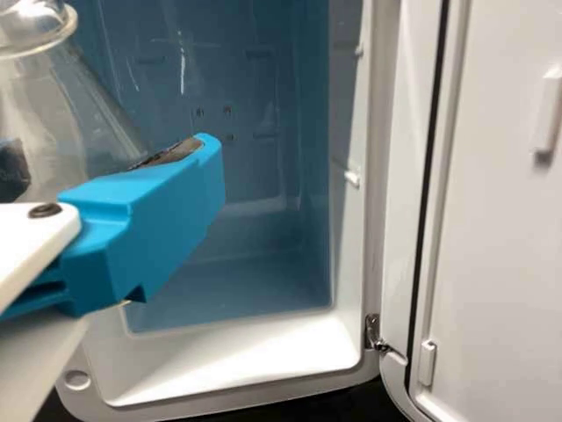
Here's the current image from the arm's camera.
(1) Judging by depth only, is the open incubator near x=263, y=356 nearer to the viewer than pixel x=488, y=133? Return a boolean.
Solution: False
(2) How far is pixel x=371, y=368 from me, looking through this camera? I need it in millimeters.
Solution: 310
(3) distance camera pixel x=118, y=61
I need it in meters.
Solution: 0.353
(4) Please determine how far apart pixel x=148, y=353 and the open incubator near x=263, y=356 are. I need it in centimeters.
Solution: 9.8
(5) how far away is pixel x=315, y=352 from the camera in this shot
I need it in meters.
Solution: 0.328
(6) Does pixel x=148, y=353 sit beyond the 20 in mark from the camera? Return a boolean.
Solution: False
